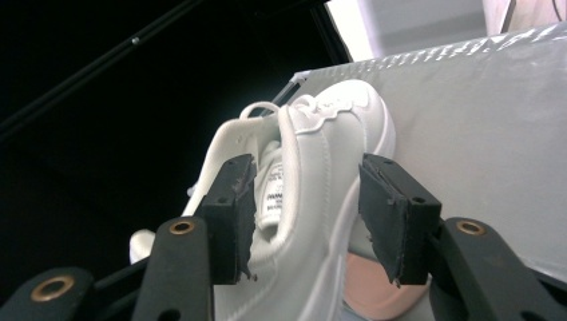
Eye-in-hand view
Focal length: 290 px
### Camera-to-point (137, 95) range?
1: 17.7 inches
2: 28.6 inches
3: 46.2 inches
3

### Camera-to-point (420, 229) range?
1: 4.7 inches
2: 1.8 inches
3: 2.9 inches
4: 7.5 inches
3

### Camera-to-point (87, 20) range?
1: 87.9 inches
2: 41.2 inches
2

